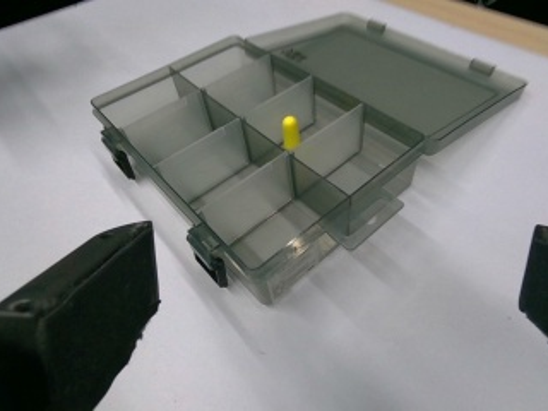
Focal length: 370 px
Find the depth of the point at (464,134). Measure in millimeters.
262 millimeters.
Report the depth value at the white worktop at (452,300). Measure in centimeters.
18.8 centimeters.
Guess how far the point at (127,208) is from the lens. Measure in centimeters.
26.3 centimeters.
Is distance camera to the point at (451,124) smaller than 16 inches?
Yes.
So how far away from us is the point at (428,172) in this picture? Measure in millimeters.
246 millimeters.
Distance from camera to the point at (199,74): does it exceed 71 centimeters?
No.
